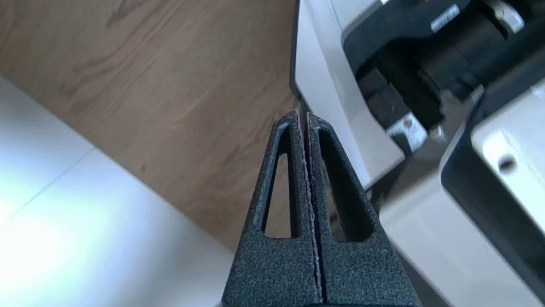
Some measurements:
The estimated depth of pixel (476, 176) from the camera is 270 mm.
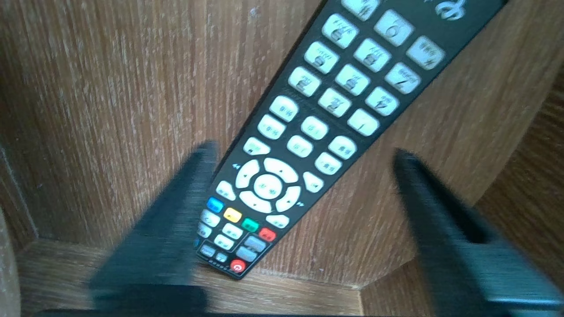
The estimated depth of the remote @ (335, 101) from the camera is 107 mm.
